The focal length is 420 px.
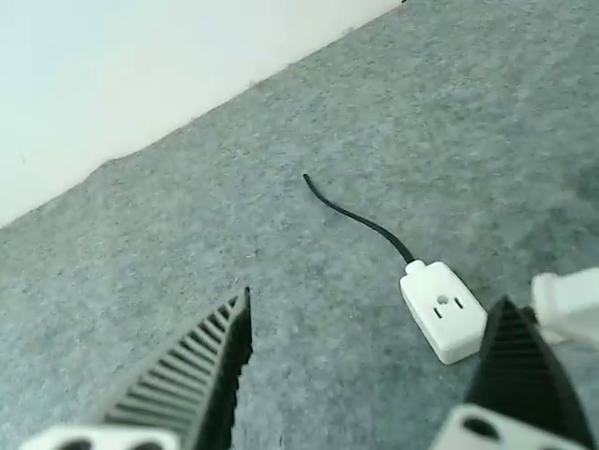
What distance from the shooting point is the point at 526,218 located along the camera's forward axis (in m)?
0.248

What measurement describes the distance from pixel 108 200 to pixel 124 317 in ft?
0.499

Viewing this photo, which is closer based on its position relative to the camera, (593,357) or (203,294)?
(593,357)

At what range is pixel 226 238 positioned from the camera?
33.1 centimetres

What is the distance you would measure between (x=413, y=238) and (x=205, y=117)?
283mm

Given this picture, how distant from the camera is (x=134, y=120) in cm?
46.2

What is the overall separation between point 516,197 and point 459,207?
3.3cm

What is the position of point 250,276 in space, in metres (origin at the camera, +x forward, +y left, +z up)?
(0.300, 0.033, -0.036)

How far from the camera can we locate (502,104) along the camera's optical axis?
0.310m

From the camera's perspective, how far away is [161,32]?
424mm

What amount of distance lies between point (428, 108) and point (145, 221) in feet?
0.853

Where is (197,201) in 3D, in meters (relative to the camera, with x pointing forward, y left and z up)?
(0.373, 0.087, 0.021)

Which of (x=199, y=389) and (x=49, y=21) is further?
(x=49, y=21)

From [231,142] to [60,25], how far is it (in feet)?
0.609

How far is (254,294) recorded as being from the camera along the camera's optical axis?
28.9 cm

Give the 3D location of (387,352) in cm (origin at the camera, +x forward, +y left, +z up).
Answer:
(23.2, -5.0, -7.0)

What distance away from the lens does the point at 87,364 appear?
0.305 meters

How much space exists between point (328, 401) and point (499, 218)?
0.481ft

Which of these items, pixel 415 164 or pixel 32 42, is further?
pixel 32 42

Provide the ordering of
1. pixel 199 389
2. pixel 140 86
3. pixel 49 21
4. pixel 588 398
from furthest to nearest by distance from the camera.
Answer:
pixel 140 86 → pixel 49 21 → pixel 588 398 → pixel 199 389

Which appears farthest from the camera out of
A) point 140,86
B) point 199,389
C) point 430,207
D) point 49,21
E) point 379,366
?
point 140,86

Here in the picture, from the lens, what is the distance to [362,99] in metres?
0.374

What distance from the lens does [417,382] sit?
218 mm
